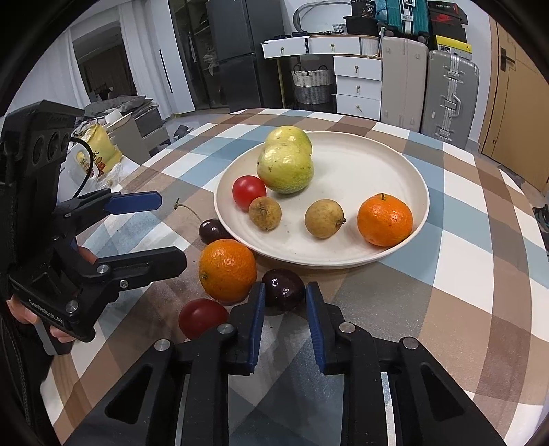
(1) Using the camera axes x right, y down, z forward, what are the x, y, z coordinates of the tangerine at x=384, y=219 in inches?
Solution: [3.2, -0.6, 6.2]
